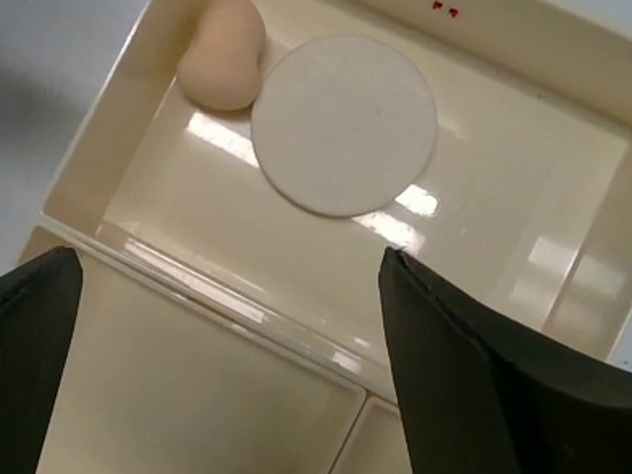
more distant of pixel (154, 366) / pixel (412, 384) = pixel (154, 366)
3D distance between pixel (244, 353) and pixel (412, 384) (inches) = 8
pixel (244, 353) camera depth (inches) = 12
